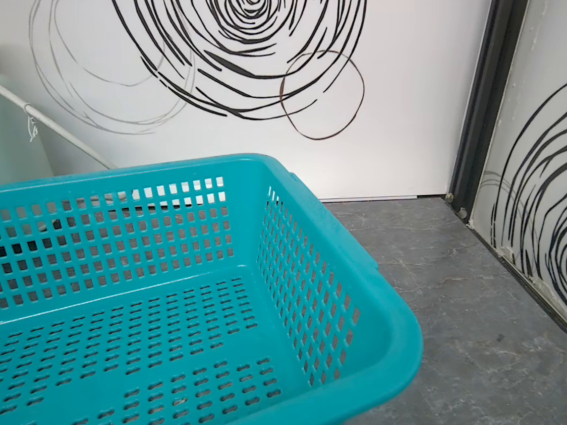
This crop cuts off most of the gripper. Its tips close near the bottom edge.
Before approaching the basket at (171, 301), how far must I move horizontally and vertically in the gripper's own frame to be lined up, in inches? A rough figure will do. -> Left by 5 in; down by 4 in.
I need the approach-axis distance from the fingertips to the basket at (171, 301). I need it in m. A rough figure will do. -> Approx. 0.18 m.
